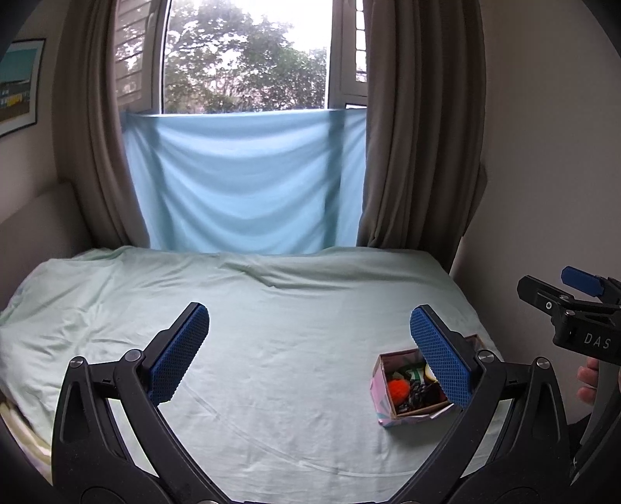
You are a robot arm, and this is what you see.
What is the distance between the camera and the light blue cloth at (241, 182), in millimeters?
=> ~1105 millimeters.
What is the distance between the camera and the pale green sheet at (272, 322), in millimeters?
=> ~714 millimeters.
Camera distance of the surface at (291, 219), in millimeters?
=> ~1216 millimeters.
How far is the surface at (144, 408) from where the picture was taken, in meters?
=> ~0.042 meters.
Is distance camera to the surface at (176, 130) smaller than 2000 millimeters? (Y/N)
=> Y.
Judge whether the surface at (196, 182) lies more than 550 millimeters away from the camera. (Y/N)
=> Y.
